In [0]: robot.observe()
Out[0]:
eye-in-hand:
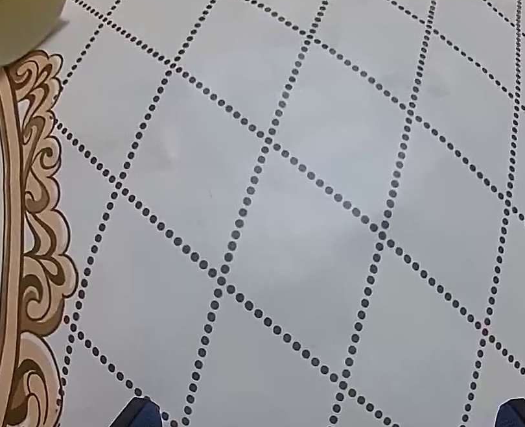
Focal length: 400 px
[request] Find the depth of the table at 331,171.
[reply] Close to 168 mm.
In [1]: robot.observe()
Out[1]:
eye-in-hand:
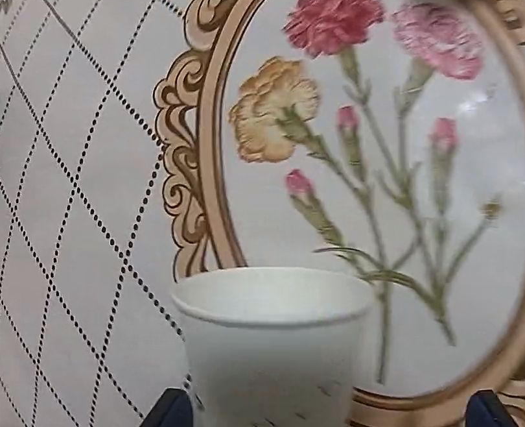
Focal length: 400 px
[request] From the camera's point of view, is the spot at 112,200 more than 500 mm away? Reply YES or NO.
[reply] NO
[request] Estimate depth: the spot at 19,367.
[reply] Roughly 241 mm.
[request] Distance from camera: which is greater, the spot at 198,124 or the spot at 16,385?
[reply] The spot at 16,385 is the farther one.
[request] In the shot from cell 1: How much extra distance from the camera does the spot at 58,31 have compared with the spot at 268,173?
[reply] by 65 mm
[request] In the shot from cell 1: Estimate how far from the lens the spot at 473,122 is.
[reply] Maybe 157 mm.
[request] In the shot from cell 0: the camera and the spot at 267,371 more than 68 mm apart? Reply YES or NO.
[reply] YES
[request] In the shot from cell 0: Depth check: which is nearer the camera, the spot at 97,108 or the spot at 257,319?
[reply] The closer one is the spot at 257,319.
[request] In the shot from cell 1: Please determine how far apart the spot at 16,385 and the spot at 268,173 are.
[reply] roughly 245 mm
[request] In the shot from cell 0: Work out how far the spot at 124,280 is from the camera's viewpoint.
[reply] Roughly 157 mm from the viewpoint.
